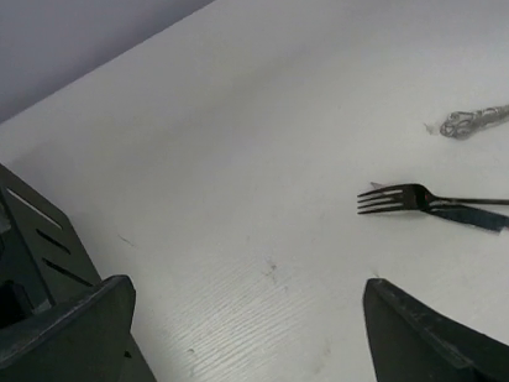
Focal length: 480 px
Viewing this photo on a small screen that starts at the top and scrolls down, which of the dark blade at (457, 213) or the ornate handle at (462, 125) comes into view first?
the ornate handle
Scanning upward from the bottom edge of the image, which of the ornate handle or the dark blade do you hit last?
the ornate handle
From the wrist camera's view, on which side of the gripper, left or right, could another object sit while sharing the ornate handle's side?
right
